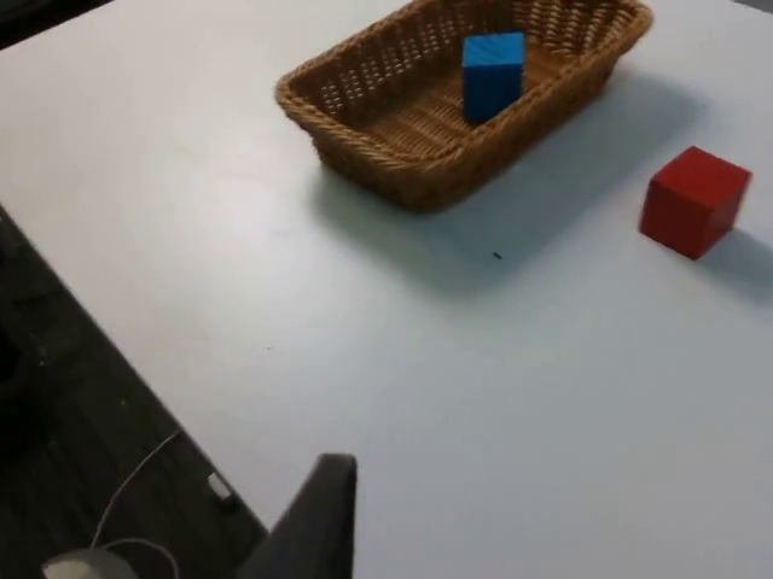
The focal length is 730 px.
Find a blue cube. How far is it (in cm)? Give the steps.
Location: (494, 75)
Endpoints: (463, 77), (522, 77)
Apparent span = 522 - 463 = 59 px
Real span ≈ 4.9 cm
Distance = focal length × real span / apparent span = 730 × 4.9 / 59 = 60.6 cm
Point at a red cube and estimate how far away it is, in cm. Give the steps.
Location: (695, 200)
Endpoints: (671, 247), (712, 156)
Apparent span = √((712 - 671)² + (247 - 156)²) = 100 px
Real span ≈ 6.8 cm
Distance = focal length × real span / apparent span = 730 × 6.8 / 100 = 49.6 cm
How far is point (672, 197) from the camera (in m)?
0.510
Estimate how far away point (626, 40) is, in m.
0.610
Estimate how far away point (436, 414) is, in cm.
46.3
